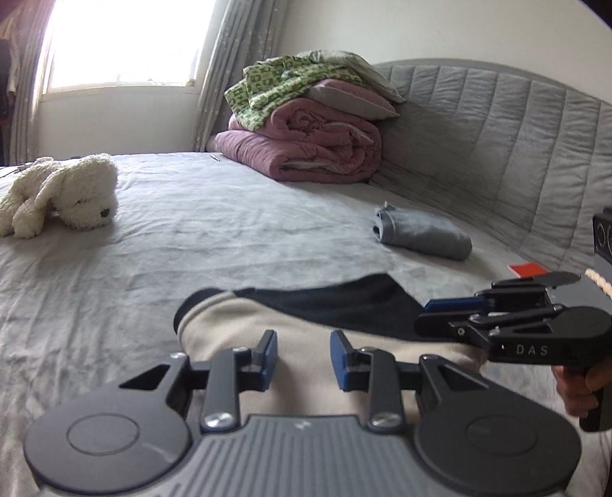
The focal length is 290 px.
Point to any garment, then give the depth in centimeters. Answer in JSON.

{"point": [306, 324], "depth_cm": 19.2}

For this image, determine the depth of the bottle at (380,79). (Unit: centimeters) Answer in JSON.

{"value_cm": null}

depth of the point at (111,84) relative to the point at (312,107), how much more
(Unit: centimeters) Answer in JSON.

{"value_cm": 66.8}

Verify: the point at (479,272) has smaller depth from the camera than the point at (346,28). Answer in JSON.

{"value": true}

